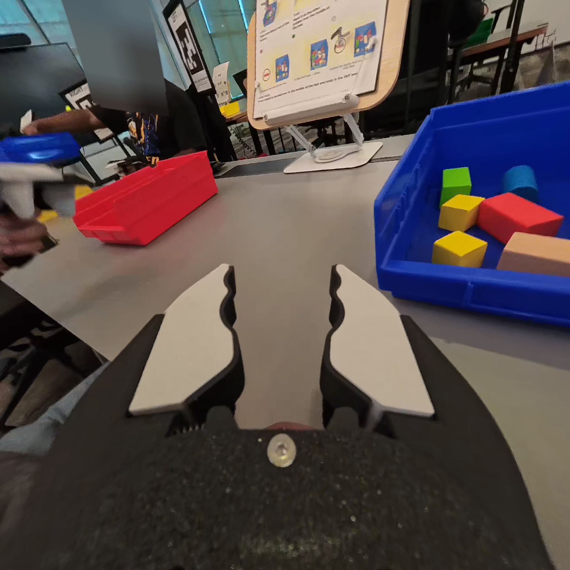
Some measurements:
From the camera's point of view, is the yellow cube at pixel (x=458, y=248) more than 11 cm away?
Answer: yep
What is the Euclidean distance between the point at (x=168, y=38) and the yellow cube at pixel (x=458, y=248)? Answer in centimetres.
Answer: My estimate is 684 cm.
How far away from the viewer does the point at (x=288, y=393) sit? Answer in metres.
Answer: About 0.19 m from the camera.
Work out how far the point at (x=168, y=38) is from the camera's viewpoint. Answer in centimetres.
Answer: Looks like 458 cm.
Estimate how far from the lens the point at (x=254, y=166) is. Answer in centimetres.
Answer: It's about 78 cm away.
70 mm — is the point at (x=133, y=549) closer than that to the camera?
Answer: yep
